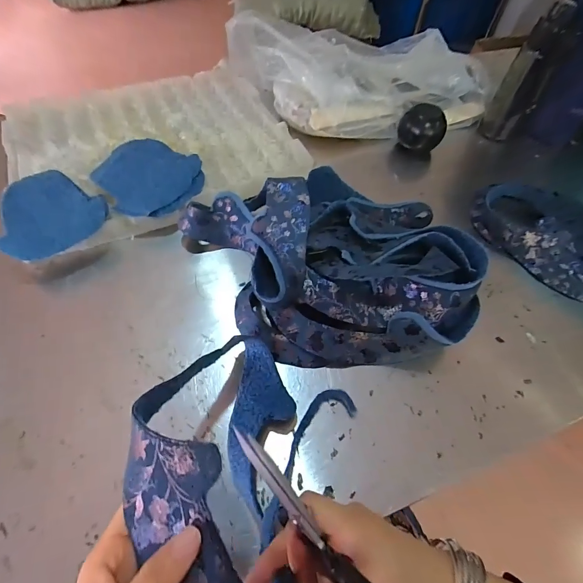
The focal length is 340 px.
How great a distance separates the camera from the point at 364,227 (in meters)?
0.429

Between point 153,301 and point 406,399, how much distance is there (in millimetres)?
472

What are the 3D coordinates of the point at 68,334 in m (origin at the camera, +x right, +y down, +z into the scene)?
(-0.268, 0.051, 0.407)

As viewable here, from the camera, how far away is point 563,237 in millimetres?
484

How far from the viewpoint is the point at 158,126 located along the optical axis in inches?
24.19

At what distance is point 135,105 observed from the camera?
2.116 ft

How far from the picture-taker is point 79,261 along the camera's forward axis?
18.40 inches

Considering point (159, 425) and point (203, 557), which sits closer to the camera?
point (203, 557)

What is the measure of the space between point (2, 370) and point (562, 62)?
3.033 ft

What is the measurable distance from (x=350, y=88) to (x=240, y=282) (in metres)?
0.449

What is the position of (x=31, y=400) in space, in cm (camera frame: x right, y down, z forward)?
(-27.7, 11.6, 36.3)

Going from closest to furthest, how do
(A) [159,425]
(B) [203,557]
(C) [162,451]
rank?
(B) [203,557] → (C) [162,451] → (A) [159,425]

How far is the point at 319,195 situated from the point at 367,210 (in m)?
0.080

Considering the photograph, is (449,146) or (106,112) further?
(449,146)

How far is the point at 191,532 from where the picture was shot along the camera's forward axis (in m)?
0.188

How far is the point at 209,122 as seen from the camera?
621 millimetres

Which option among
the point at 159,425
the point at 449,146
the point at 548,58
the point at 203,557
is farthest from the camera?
the point at 449,146

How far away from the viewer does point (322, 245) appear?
415 millimetres

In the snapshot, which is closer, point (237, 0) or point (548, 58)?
point (548, 58)

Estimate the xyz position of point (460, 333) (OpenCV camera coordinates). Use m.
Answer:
(0.189, 0.047, 0.376)

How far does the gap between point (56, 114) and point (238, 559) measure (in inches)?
29.06

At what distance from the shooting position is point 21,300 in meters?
0.433

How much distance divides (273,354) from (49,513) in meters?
0.249
